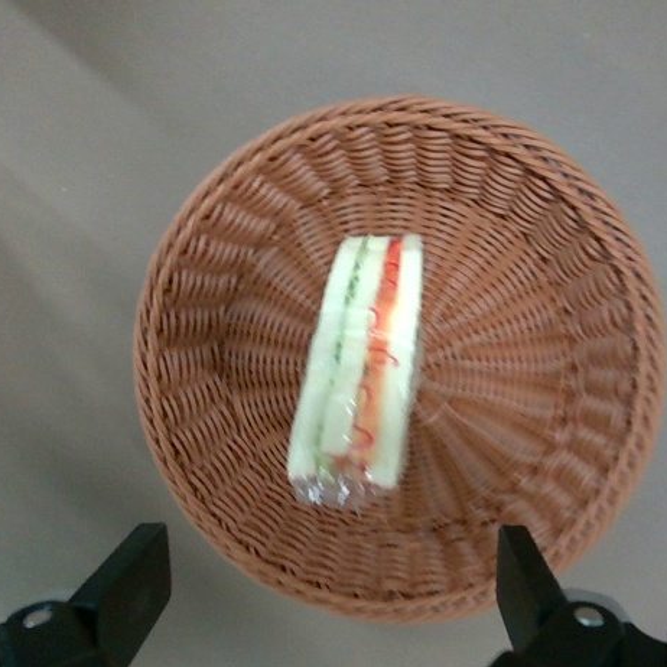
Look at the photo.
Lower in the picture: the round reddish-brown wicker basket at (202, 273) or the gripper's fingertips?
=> the gripper's fingertips
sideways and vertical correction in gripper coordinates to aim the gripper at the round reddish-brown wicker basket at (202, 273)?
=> 0.090 meters left / 0.071 meters up
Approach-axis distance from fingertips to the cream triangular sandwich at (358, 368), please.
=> 0.109 meters
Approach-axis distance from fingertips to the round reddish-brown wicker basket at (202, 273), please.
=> 0.179 meters
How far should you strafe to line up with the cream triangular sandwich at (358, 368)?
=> 0.003 meters right
